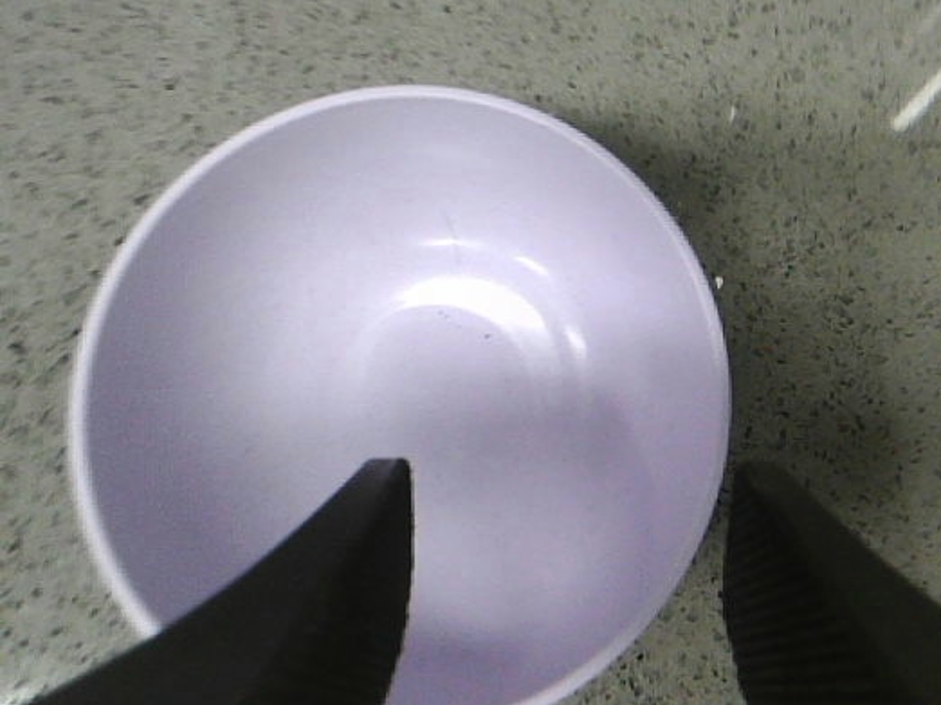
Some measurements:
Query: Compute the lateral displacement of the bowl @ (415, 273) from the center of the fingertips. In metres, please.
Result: left 0.040 m
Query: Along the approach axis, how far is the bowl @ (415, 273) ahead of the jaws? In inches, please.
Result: 4.8 in
